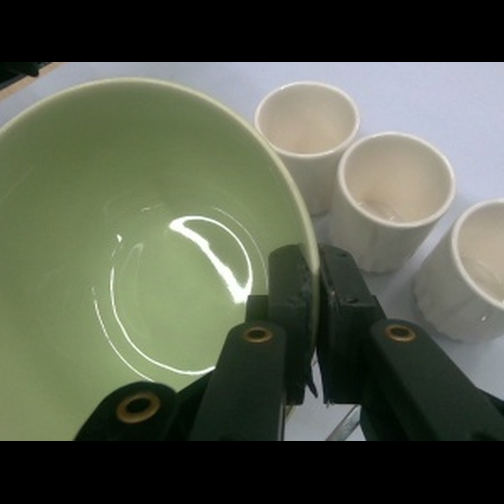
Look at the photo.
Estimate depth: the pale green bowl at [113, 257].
17.2 cm.
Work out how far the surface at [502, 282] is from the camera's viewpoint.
22.0 cm.
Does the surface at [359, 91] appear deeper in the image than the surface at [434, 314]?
Yes.
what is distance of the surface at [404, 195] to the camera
23.0 cm.
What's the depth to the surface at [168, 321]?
17.1 cm.
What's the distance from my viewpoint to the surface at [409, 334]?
6.8 cm.
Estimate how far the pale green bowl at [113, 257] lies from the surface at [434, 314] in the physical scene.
17.9 cm.
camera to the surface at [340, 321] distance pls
7.5 cm.
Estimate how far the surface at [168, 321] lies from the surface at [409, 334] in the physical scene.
12.5 cm.
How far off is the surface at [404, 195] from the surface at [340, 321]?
18.2 cm.
